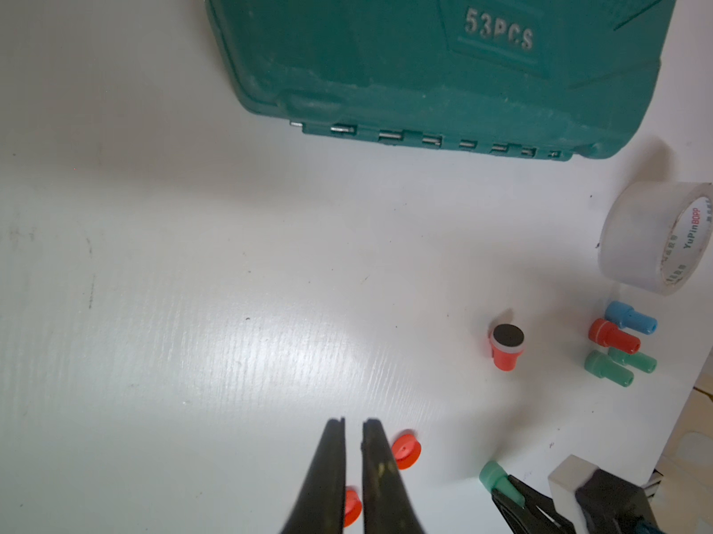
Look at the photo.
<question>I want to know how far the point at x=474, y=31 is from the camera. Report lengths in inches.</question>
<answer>It's roughly 4.8 inches from the lens.</answer>
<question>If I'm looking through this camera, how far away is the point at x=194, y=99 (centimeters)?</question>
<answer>13.2 centimeters, roughly.</answer>
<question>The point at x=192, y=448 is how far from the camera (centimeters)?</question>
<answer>Roughly 17.4 centimeters.</answer>
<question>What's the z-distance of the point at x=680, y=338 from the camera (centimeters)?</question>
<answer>The depth is 45.5 centimeters.</answer>
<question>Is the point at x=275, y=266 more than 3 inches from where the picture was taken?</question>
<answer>yes</answer>
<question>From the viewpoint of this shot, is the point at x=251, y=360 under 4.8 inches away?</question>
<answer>no</answer>
